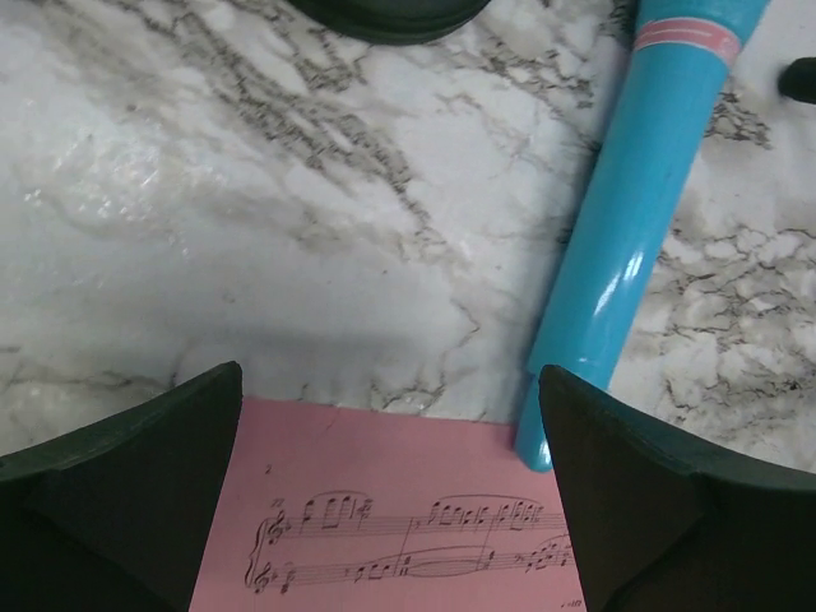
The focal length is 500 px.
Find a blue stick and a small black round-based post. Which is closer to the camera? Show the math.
Blue stick: at (690, 38), depth ≈ 17.7 cm
Small black round-based post: at (794, 79), depth ≈ 24.4 cm
Compare the depths: 17.7 < 24.4
Closer: blue stick
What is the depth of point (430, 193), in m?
0.180
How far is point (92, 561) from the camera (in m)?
0.079
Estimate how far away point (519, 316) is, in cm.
20.4
